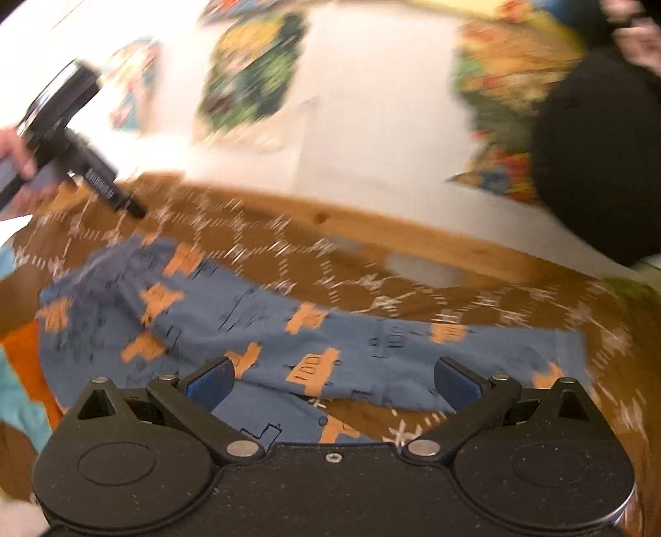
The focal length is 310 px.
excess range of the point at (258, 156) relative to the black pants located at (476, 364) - Not in frame.
the point at (591, 344) z-depth - 27.5cm.
the pants located at (352, 338) depth value - 38.4cm.
distance camera to the point at (136, 111) - 57.3cm.
